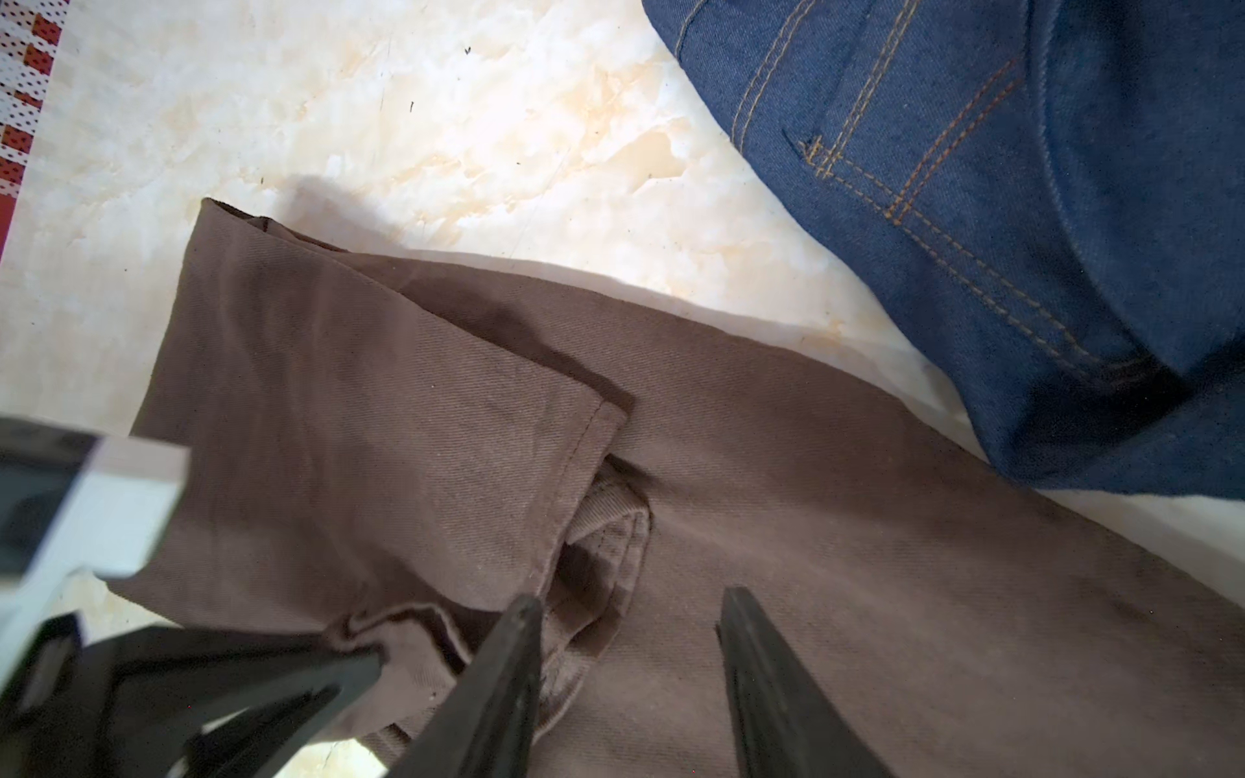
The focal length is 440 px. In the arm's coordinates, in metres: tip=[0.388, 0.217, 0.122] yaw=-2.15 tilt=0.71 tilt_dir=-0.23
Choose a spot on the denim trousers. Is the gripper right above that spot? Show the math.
Denim trousers: at (1000, 150)
Where the gripper would land: (690, 555)
Offset right in the picture ≈ 0.103 m
Offset up in the picture ≈ 0.121 m
Picture right, in the arm's axes = (cos(yaw), sin(yaw)) = (cos(-2.15), sin(-2.15)) = (-0.547, -0.837)
Picture up, in the arm's axes = (-sin(yaw), cos(yaw)) = (0.837, -0.547)
Move = offset right × picture right + offset up × picture up = 0.103 × (-0.547, -0.837) + 0.121 × (0.837, -0.547) = (0.045, -0.152) m
Goal = tip + move = (0.388, 0.217) + (0.045, -0.152) = (0.433, 0.065) m
Length of the move = √(0.045² + (-0.152)²) = 0.159 m
Lined up (within 0.02 m)? 0.159 ≥ 0.02, so no
